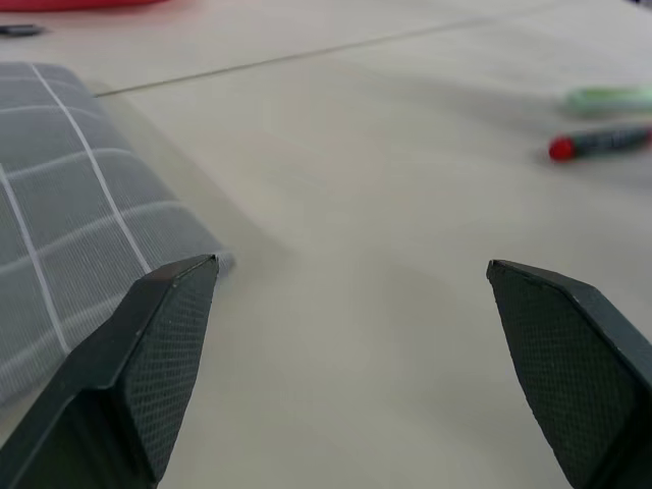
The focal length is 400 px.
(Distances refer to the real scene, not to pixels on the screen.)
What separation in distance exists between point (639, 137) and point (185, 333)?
0.323 meters

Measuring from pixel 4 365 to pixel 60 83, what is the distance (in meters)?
0.175

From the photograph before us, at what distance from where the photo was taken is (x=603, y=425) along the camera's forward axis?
0.060 m

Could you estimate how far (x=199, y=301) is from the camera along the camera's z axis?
8.6 centimetres

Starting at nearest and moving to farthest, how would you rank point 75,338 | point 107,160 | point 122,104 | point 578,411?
point 578,411 < point 75,338 < point 107,160 < point 122,104

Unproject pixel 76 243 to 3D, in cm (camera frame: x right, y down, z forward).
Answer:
(-9.3, -0.1, 14.8)

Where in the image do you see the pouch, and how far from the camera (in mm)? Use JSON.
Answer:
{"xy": [61, 183], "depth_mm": 163}

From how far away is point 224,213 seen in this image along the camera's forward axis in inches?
7.86

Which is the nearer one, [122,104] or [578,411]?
[578,411]

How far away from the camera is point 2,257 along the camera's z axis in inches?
5.53

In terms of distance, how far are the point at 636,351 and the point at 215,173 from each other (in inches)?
7.88

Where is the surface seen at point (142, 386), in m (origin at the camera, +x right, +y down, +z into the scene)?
(-0.028, 0.021, 0.061)

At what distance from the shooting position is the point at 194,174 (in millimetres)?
218

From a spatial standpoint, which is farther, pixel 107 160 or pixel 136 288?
pixel 107 160

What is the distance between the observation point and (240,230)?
7.57 inches

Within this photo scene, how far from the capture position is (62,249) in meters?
0.146

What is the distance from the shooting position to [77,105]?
0.209m

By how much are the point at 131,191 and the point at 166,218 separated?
0.022 meters
